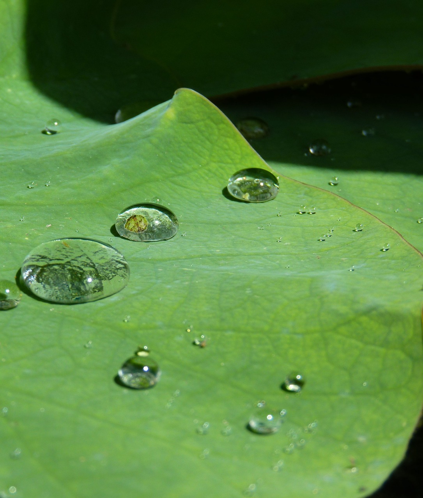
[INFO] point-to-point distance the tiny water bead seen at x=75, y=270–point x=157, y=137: 34 mm
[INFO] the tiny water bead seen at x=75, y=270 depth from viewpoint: 111 mm
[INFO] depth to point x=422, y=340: 102 mm
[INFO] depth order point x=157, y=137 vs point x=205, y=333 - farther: point x=157, y=137
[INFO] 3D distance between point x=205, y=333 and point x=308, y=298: 15 mm
